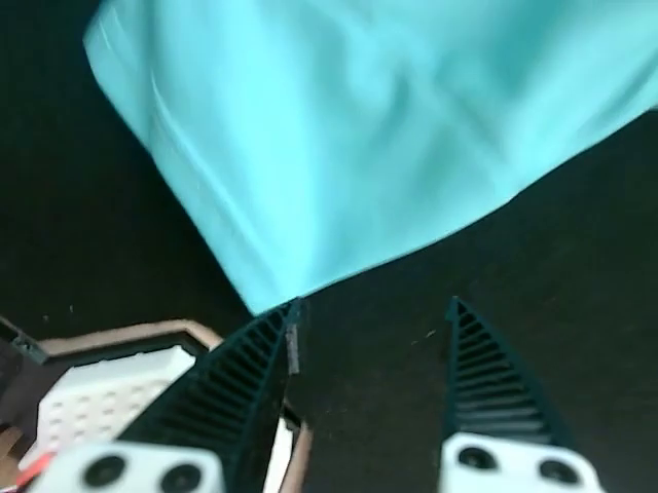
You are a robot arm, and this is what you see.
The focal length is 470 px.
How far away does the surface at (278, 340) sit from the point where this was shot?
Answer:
Depth: 4.4 inches.
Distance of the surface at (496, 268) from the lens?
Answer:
Somewhere near 7.3 inches.
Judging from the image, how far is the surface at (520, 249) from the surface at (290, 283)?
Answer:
~3.6 inches
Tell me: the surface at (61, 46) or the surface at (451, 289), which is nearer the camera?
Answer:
It looks like the surface at (61, 46) is nearer.
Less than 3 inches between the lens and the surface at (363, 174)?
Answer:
No
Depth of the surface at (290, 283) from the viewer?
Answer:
7.1 inches, roughly.
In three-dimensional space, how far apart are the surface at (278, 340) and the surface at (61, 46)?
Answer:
Estimated: 4.8 inches.
